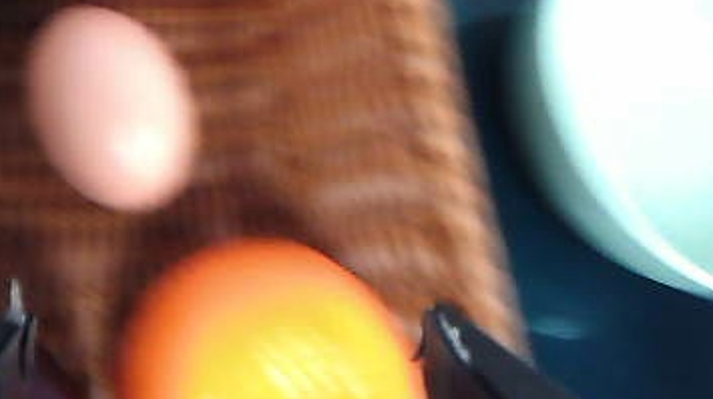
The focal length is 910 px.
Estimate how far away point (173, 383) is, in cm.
21.7
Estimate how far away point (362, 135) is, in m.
0.277
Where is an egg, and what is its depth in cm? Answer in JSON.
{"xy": [111, 99], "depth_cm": 24.8}
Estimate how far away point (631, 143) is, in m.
0.355
